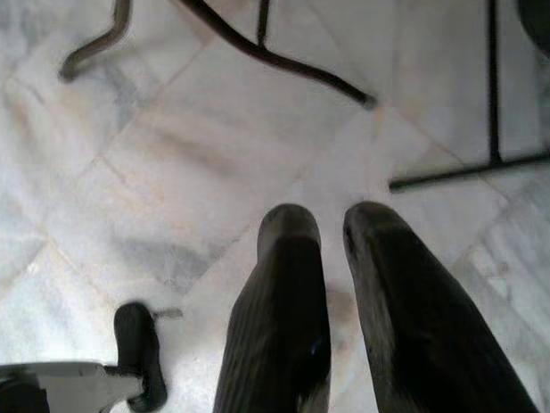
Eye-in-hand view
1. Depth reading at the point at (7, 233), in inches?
28.3
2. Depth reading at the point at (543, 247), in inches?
24.7
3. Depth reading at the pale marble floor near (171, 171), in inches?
27.4
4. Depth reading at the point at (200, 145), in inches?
27.4
